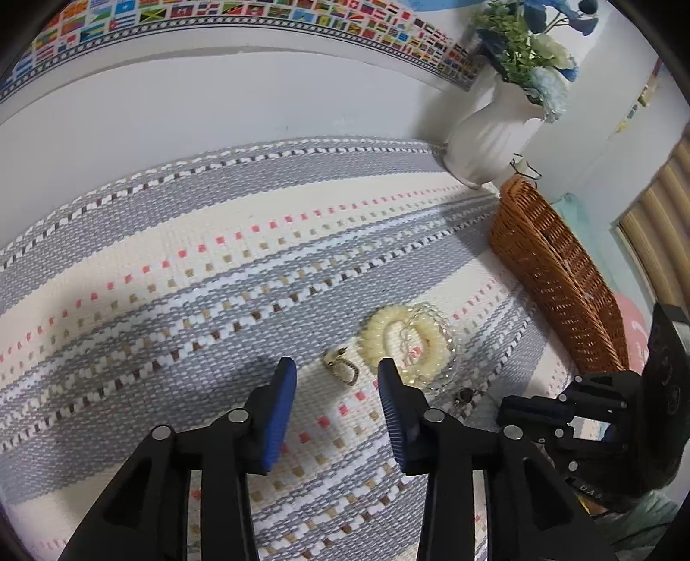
[request] When you look at this picture and think about how far things are from the camera, which would you say is nearer, the spot at pixel <158, 339> or the spot at pixel <251, 264>?
[reply] The spot at pixel <158, 339>.
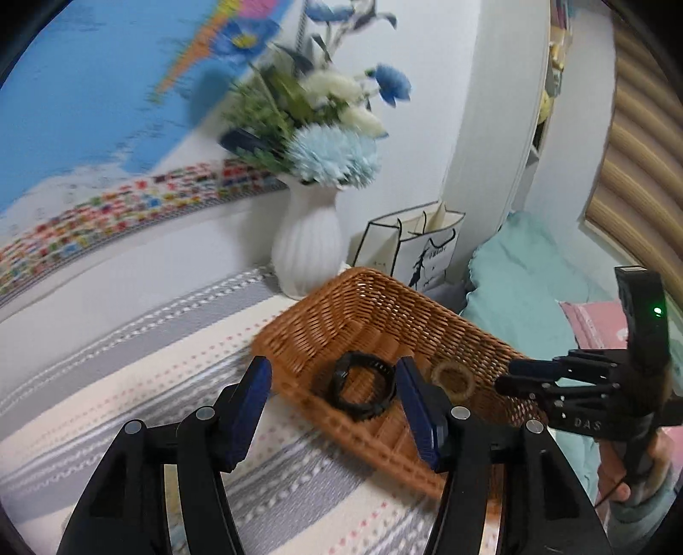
[request] When you look at this picture and think about how far things are from the camera, which would you say is nearer, the spot at pixel <200, 185> or the spot at pixel <330, 431>?
[reply] The spot at pixel <330, 431>.
